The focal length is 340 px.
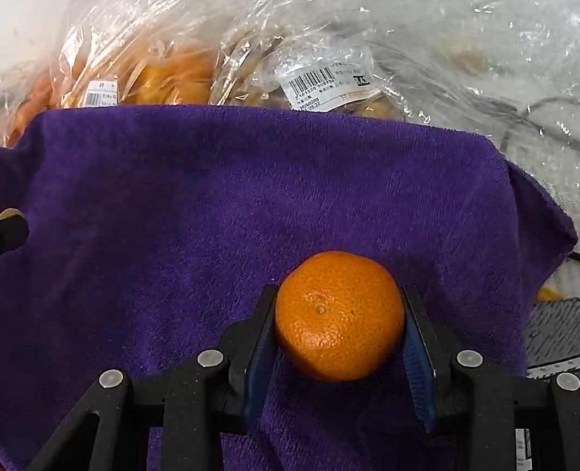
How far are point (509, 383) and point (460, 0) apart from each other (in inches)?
8.14

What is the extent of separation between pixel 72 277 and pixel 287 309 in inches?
5.42

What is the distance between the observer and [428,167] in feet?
0.442

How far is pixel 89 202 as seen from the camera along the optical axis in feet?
0.623

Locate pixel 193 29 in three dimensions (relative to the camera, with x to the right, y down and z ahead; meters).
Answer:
(-0.079, -0.151, 0.215)

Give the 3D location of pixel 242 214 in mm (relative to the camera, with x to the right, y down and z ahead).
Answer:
(-24, -10, 165)

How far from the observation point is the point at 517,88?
0.169 metres

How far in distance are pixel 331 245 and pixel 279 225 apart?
2.7 centimetres

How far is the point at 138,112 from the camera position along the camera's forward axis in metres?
0.181

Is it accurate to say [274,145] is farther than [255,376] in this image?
Yes

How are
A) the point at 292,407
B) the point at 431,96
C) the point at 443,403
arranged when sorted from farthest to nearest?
the point at 431,96 > the point at 292,407 > the point at 443,403

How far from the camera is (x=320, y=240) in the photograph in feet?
0.489

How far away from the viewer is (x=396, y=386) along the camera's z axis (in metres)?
0.107

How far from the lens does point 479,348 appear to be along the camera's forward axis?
9.1 centimetres

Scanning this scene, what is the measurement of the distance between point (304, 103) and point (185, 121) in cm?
6.6

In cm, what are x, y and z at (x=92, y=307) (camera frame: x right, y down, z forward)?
(-10.2, 3.8, 15.1)

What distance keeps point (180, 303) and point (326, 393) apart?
74 mm

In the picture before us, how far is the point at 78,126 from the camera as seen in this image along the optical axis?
0.200m

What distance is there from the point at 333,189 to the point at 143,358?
117 mm

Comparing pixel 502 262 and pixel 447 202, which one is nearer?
pixel 502 262

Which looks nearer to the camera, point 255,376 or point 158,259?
point 255,376

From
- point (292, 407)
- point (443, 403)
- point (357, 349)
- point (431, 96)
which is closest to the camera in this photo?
point (443, 403)

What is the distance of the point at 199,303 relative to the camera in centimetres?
14.4
